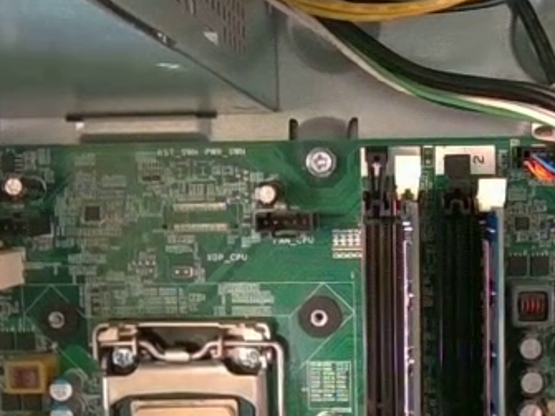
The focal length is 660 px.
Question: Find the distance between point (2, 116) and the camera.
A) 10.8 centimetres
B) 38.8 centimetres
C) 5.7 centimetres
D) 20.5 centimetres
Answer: D)

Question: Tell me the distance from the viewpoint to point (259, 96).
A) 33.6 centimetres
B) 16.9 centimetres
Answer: B)

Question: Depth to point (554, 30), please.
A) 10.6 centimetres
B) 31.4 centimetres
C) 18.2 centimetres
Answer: C)

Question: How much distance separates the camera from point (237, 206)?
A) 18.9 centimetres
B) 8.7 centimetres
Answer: A)

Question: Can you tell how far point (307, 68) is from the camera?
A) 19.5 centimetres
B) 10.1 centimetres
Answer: A)

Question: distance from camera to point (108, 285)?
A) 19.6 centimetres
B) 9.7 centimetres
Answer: A)

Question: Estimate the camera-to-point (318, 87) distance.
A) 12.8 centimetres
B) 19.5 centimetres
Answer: B)

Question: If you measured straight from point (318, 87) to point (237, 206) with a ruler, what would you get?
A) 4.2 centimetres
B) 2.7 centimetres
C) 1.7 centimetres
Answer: A)

